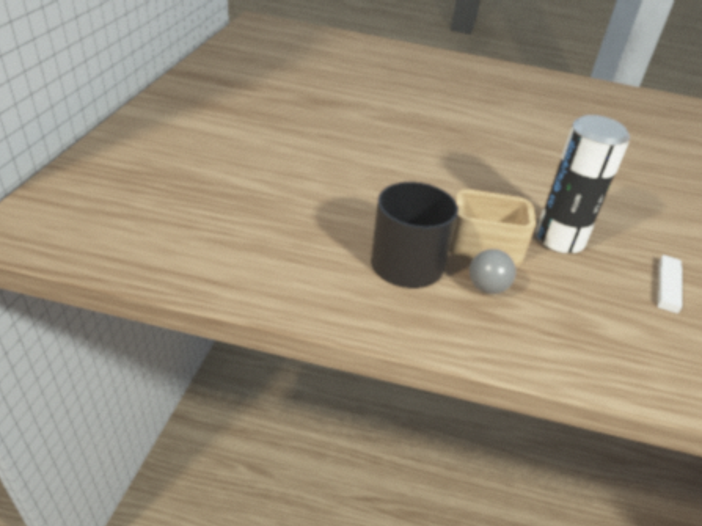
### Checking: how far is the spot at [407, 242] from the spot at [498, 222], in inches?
Approx. 4.2 inches.

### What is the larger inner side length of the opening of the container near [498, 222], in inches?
Approx. 2.6 inches.

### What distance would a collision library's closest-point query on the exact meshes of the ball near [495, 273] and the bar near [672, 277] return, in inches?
Approx. 5.8 inches.

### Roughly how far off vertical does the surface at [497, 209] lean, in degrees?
Approx. 0 deg.

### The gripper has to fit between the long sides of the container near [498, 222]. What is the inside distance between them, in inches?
Approx. 1.8 inches.

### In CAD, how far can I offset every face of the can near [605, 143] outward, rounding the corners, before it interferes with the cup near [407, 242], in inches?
Approx. 4.5 inches.

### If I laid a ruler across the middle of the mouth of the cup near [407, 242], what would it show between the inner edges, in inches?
Approx. 2.7 inches.

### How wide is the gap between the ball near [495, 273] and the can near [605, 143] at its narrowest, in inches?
Approx. 3.1 inches.

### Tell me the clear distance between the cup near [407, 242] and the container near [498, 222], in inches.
Approx. 0.5 inches.

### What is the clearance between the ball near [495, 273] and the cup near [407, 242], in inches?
Approx. 0.9 inches.

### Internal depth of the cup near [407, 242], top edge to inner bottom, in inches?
Approx. 2.5 inches.

